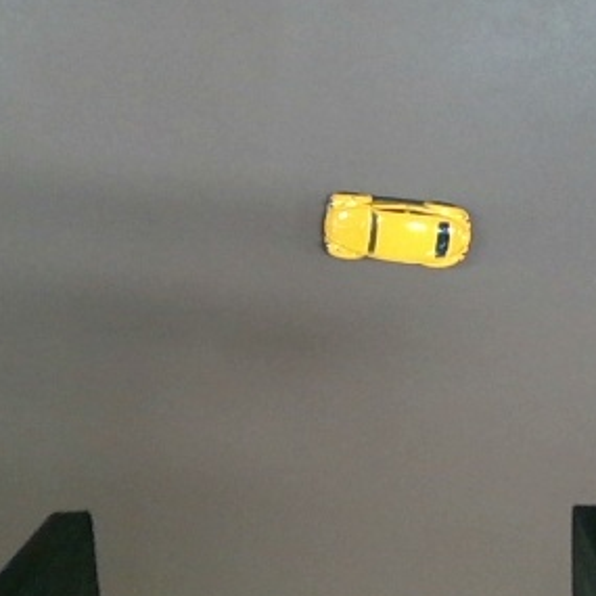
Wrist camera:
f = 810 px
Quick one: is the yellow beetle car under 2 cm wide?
Nope

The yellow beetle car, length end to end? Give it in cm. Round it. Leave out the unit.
11

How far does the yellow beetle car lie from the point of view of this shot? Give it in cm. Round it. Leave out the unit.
56

